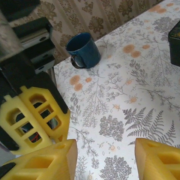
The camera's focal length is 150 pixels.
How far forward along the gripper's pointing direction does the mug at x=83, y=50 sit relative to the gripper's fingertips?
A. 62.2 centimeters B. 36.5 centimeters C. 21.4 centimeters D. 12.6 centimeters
B.
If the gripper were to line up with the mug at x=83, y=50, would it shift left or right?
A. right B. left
B.
